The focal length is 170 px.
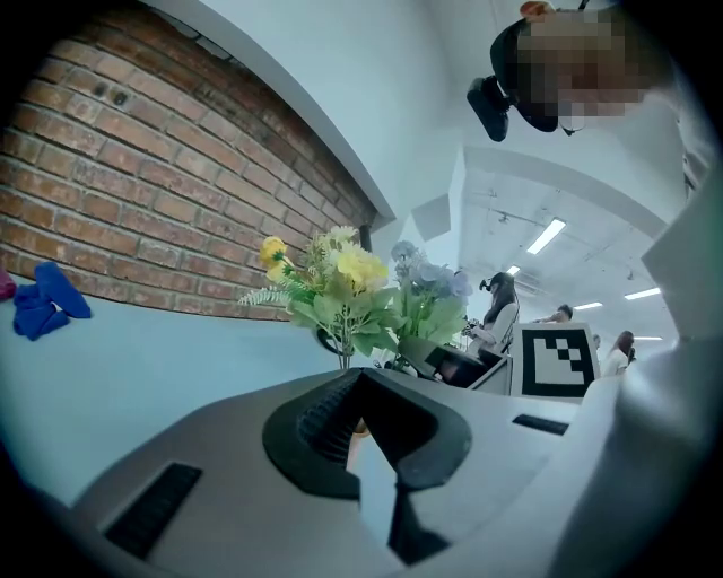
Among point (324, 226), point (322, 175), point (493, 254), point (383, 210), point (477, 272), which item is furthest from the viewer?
point (477, 272)

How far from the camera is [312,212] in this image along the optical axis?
0.607 metres

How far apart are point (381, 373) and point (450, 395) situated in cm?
4.3

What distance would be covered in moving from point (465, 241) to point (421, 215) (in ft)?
12.734

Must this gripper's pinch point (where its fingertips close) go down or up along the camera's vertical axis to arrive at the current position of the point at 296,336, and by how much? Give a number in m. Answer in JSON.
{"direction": "down", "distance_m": 0.138}

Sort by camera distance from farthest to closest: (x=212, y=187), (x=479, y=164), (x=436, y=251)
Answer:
(x=436, y=251)
(x=479, y=164)
(x=212, y=187)

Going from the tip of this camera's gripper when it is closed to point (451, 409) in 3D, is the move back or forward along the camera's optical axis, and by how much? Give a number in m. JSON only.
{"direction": "back", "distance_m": 0.052}

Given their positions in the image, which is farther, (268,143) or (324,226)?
(324,226)

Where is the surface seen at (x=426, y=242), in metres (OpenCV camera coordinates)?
(0.504, -0.326, 1.216)

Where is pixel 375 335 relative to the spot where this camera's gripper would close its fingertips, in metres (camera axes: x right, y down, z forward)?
(0.009, 0.001, 0.067)

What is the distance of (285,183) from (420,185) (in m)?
0.688

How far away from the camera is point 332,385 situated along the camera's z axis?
3.29 inches

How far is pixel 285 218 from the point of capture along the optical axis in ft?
1.736

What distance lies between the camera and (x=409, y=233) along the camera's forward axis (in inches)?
36.07

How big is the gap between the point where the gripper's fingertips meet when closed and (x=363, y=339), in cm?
6.8

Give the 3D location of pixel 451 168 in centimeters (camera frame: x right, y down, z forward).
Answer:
(49.3, -62.9, 74.7)

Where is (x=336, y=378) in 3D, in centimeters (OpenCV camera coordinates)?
(-1.4, 5.5, 9.2)

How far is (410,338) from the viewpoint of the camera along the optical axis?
16.7 cm

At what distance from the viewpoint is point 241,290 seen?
484 mm

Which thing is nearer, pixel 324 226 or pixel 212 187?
pixel 212 187

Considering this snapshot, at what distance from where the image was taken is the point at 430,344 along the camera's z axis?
0.154 meters

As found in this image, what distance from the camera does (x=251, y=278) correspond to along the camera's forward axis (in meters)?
0.501

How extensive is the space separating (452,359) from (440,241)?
1.843 meters

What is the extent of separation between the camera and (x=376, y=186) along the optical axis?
64.8 cm

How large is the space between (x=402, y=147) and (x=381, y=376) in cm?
96.6

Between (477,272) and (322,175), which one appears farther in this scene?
(477,272)

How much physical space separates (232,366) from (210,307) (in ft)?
0.754
